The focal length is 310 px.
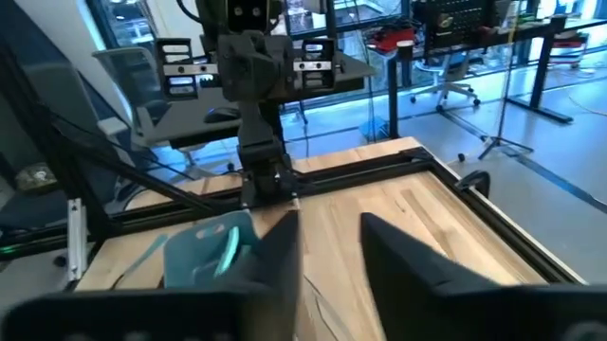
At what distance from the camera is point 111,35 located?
10.003ft

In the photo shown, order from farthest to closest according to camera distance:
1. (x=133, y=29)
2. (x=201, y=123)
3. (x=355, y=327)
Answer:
(x=133, y=29) → (x=201, y=123) → (x=355, y=327)

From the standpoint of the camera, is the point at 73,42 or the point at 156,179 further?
the point at 73,42

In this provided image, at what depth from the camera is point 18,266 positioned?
1.96m

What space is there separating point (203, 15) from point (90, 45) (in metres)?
3.23

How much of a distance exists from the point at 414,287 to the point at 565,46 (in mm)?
4850

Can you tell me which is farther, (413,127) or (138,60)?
(413,127)

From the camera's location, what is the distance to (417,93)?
3.59 m

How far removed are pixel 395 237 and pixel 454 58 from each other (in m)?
3.46

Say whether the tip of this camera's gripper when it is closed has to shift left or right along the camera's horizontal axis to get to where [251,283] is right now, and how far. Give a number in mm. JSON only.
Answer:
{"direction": "left", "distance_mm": 21}

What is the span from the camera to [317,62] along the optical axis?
1.180ft

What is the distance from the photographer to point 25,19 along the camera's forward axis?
2469 mm

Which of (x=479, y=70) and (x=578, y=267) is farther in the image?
(x=479, y=70)

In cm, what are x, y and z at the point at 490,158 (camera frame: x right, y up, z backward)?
(137.1, 8.7, -230.8)

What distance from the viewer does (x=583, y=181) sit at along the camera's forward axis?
1919 mm

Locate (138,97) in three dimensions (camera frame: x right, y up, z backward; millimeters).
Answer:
(-1165, 499, -2080)

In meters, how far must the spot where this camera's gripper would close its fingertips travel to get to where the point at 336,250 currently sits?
0.43

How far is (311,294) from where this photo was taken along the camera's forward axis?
17.89 inches

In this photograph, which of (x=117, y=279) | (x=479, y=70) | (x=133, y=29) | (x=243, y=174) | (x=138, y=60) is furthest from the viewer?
(x=479, y=70)

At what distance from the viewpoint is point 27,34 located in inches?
94.72

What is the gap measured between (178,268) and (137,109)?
196.9 cm

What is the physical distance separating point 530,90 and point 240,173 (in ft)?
12.06

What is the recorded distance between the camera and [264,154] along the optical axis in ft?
2.00

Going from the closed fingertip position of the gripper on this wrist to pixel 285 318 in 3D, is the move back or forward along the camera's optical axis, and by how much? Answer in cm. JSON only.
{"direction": "back", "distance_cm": 4.0}

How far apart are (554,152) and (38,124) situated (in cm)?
285.1

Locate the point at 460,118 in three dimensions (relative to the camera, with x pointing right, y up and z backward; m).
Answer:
(1.473, 0.501, -2.982)

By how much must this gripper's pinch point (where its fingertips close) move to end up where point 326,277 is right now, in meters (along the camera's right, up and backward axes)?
(0.016, -0.148, -0.368)
